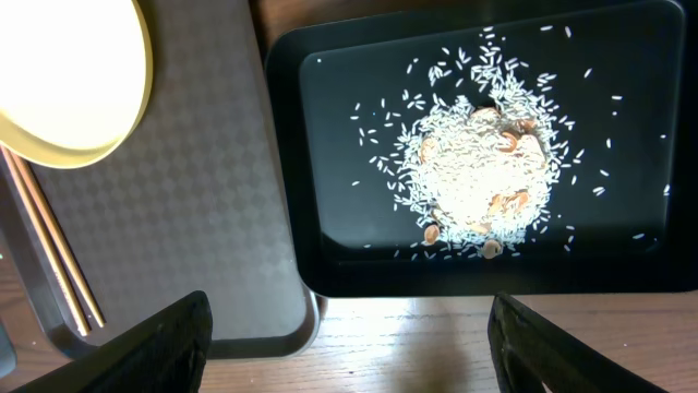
Query: What's the additional depth of the spot at (657, 337) compared with the spot at (561, 356) in cm?
Result: around 20.0 centimeters
Query: Report the depth value at the spot at (204, 31). (in cm)
Result: around 26.9 centimeters
Query: For this image, is the camera closer to the spot at (337, 88) or not, when compared with the spot at (280, 314)?
Result: yes
